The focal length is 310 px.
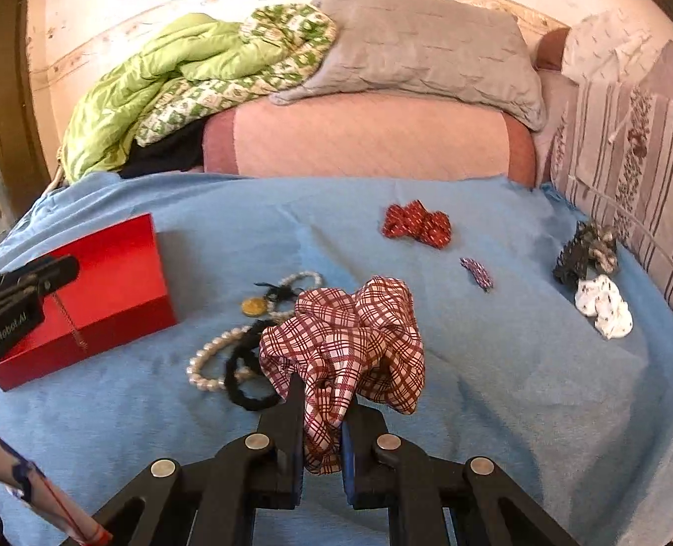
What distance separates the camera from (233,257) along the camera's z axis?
0.35 meters

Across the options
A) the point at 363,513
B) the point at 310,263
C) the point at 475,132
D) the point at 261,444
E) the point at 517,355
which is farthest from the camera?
the point at 475,132

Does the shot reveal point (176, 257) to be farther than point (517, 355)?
Yes

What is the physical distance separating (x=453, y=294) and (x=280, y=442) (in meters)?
0.27

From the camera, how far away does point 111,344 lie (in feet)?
0.73

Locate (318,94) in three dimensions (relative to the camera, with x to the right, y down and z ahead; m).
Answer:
(-0.033, -0.393, 0.586)

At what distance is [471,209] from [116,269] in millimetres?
551

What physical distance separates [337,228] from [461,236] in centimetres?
17.5

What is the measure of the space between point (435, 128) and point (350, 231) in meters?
0.39

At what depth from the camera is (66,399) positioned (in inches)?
6.65

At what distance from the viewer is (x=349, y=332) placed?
112 mm

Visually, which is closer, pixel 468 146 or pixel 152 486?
pixel 152 486

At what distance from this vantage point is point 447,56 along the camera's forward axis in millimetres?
542

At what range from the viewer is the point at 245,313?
270 mm

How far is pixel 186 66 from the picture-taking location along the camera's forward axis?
1.849 ft

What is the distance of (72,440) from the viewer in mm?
141

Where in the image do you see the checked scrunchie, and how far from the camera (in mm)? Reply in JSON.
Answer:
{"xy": [347, 338], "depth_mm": 109}

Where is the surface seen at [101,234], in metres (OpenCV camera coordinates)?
(-0.353, -0.068, 0.360)
